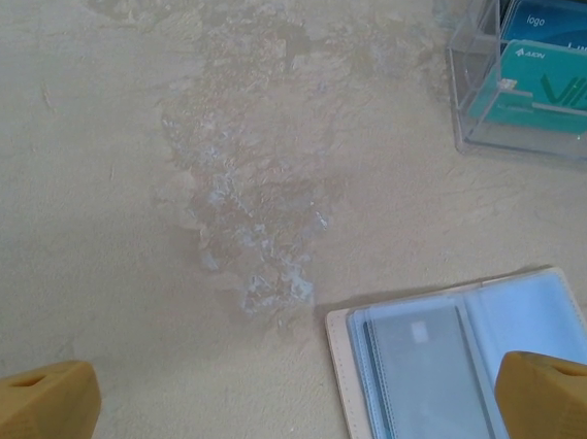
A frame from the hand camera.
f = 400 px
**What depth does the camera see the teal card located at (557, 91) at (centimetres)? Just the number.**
26.8

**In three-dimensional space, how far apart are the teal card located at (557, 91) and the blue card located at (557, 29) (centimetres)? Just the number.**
3.9

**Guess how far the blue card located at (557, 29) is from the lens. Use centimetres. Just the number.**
26.2

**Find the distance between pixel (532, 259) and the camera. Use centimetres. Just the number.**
25.9

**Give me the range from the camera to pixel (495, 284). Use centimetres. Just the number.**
23.7

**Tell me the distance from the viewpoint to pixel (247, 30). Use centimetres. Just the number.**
28.8

